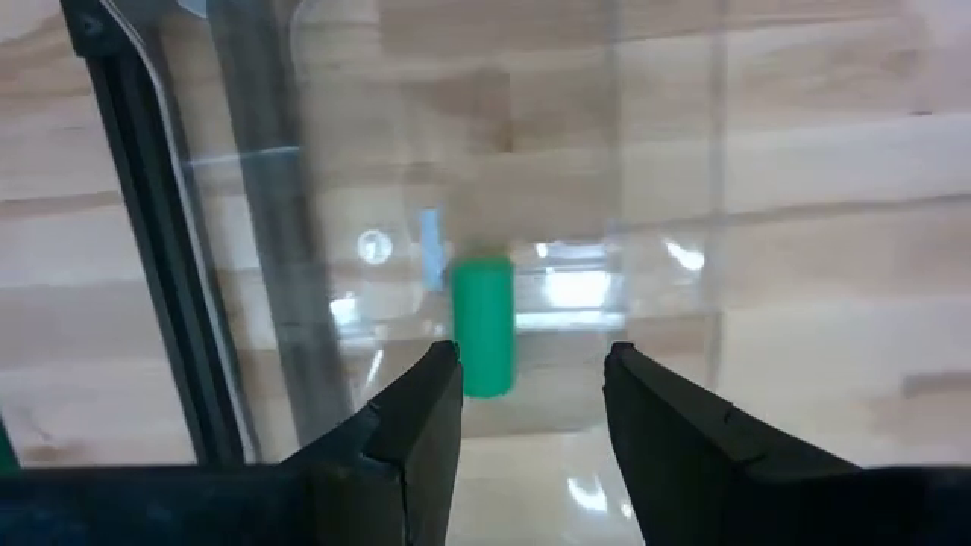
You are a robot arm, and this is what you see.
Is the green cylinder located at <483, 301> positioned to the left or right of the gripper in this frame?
left
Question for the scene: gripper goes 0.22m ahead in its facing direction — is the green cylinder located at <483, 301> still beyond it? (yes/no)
no
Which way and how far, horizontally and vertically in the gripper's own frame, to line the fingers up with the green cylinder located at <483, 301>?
left 0.013m / down 0.027m
